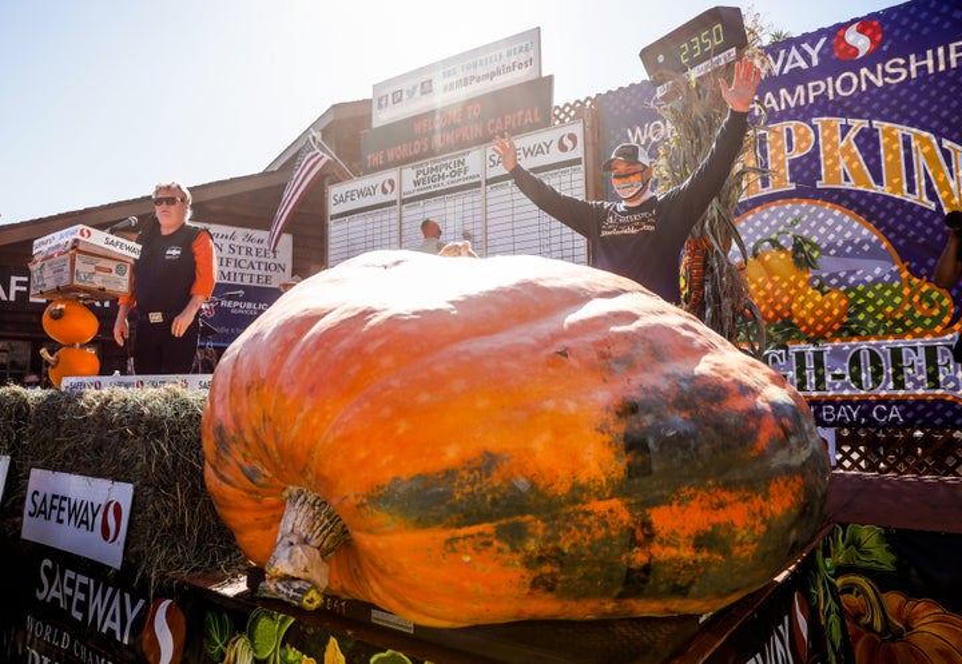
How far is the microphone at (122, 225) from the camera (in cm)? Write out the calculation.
Opposite edges: (108, 232), (138, 218)
Actual span across the line of sight: about 21.7 cm
Span in pixels = sqrt((138 - 108)^2 + (232 - 218)^2) = 33 px
Focal length: about 600 px
Depth = focal length * actual span / span in pixels = 600 * 21.7 / 33 = 394.5 cm
